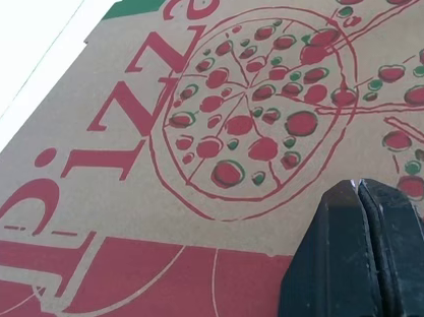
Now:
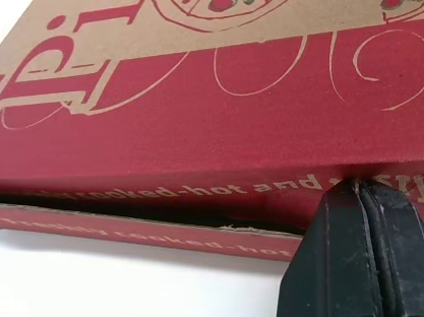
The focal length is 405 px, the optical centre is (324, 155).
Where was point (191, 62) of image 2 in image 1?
[186, 265]
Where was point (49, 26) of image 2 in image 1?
[37, 162]
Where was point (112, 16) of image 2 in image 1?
[105, 163]
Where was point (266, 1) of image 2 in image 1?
[279, 185]
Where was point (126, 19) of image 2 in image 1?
[119, 172]
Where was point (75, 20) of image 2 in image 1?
[65, 160]
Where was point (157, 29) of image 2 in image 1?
[151, 198]
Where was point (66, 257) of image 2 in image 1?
out of view
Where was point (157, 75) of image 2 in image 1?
[144, 276]
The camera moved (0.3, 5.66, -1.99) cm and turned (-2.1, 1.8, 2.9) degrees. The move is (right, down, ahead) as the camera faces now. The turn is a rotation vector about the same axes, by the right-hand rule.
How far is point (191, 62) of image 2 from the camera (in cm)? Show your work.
Same point in image 1: (186, 265)
Lens distortion: small
Without the rotation = (186, 265) rotated by (2.1, -1.8, -2.9) degrees = (178, 257)
Shift in y = 257 - 62 = 195 px
Pixels from centre = 257 - 155 = 102 px
Depth = (focal length * move down - pixels from centre * move ahead) / shift = (405 * 5.66 - 102 * (-1.99)) / 195 = (2292.3 - (-202.98)) / 195 = 2495.28 / 195 = 12.8 cm
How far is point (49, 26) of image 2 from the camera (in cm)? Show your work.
Same point in image 1: (37, 162)
Lens distortion: too large to triangulate
Depth by eye ≈ 16.6 cm
